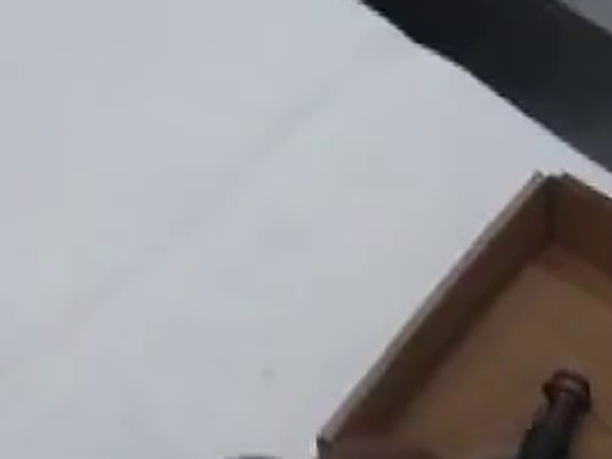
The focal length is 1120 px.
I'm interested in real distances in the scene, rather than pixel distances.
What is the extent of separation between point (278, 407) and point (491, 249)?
10.9cm

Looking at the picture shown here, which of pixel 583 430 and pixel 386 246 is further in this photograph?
pixel 386 246

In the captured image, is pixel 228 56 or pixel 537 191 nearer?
pixel 537 191

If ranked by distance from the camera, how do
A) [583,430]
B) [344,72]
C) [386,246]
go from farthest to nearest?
[344,72]
[386,246]
[583,430]

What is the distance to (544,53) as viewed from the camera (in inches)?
21.76

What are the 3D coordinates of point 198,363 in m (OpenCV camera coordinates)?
(-0.045, 0.056, 0.473)

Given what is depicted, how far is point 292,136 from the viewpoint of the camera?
0.53 metres

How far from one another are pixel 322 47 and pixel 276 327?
0.15m

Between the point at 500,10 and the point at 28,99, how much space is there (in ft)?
0.78

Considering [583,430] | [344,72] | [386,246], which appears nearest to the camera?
[583,430]

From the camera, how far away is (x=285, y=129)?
0.53 metres

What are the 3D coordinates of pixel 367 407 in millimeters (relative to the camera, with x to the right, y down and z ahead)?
(23, 67, 423)

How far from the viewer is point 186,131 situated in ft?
1.76

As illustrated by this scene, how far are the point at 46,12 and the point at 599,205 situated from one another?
0.29m

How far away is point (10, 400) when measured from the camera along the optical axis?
0.47 meters

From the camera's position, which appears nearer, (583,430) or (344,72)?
(583,430)

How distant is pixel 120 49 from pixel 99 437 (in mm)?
202

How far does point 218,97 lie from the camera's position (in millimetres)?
545

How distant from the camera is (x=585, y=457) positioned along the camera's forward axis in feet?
1.45

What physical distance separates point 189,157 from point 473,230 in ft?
0.45

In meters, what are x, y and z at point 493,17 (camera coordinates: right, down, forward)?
(0.096, -0.108, 0.566)

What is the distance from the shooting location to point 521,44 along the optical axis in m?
0.56

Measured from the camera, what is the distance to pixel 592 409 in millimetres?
452
